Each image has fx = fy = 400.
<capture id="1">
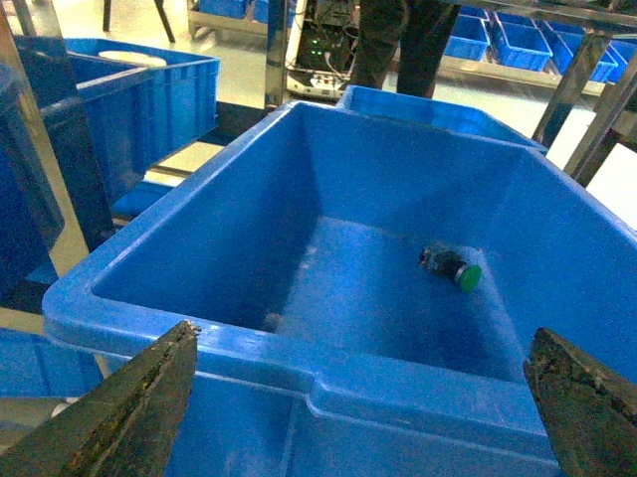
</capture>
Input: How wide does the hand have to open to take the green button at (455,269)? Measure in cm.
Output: 3.9
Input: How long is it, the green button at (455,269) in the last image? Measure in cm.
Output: 8.0
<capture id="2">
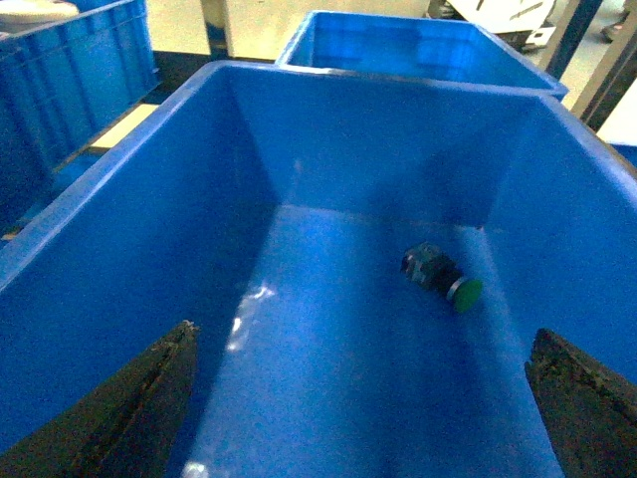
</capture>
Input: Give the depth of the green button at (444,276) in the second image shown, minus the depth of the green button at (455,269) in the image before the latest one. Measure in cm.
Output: -12.1
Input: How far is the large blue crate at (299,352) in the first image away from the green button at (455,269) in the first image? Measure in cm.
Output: 39.9
